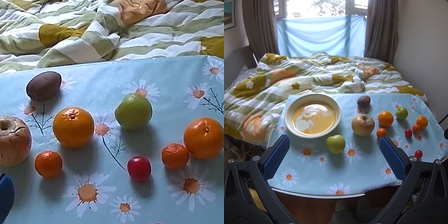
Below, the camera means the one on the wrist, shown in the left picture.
farther from camera: the kiwi at [43, 85] or the surface at [121, 191]? kiwi at [43, 85]
Between the wrinkled apple at [6, 141] and the surface at [216, 70], which is further from where the shot was taken? surface at [216, 70]
Check whether the distance from the camera to the surface at [203, 204] exceeds 700 mm. True or false? False
The surface at [117, 9] vs the surface at [164, 167]: is the first one farther from the camera? True or false? True
